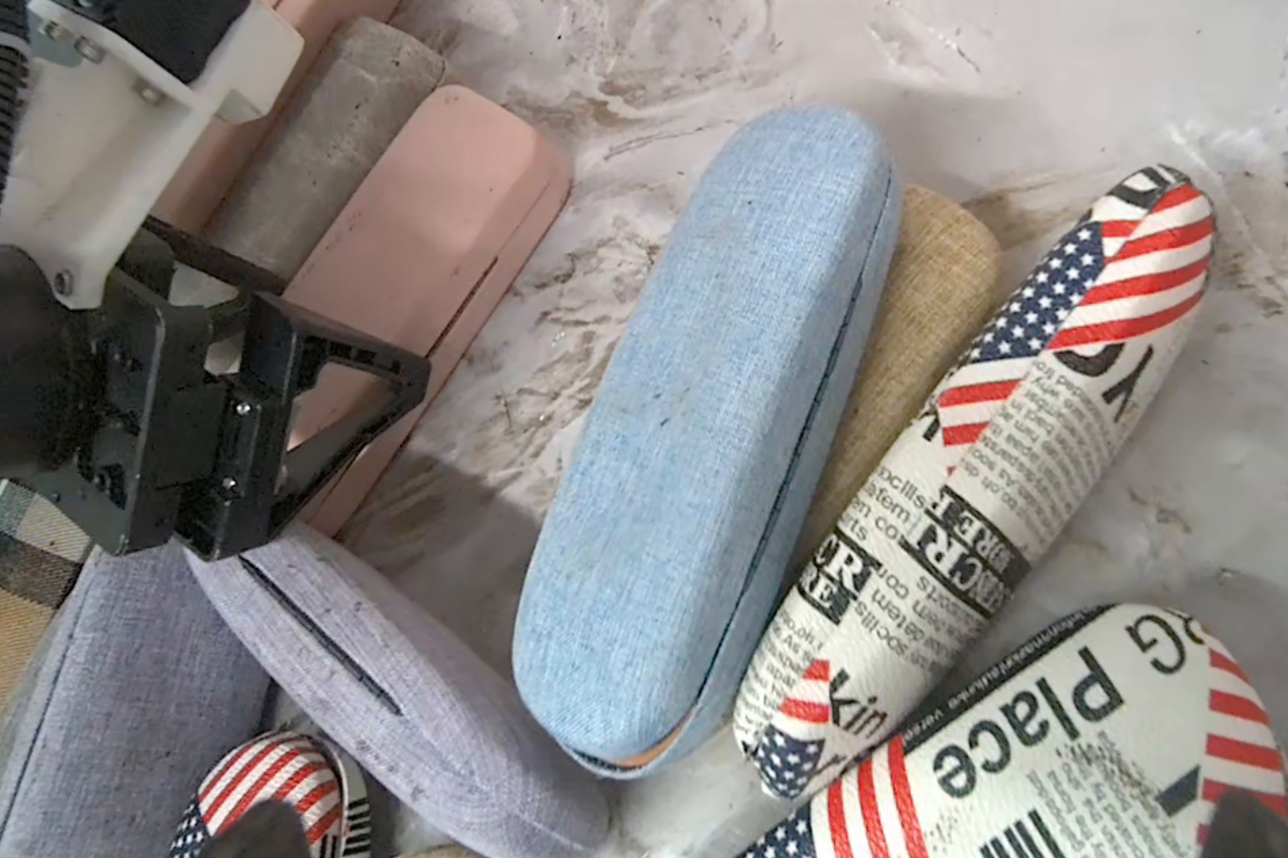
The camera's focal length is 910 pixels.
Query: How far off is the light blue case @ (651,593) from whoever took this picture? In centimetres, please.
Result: about 19.8 cm
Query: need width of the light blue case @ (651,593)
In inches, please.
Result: about 2.3 in
